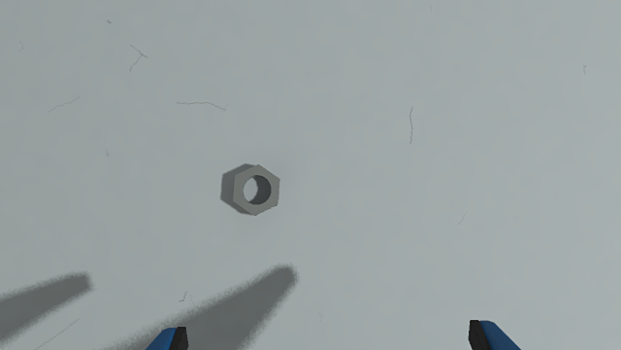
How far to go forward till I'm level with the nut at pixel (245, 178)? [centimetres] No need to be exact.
7 centimetres
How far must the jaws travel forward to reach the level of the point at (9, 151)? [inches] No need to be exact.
3 inches
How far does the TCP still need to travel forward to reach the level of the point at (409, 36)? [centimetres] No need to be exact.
11 centimetres
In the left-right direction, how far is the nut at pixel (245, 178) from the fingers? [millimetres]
left 28 millimetres
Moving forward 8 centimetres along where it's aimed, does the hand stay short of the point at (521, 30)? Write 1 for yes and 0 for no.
1
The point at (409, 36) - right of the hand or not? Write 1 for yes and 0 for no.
1
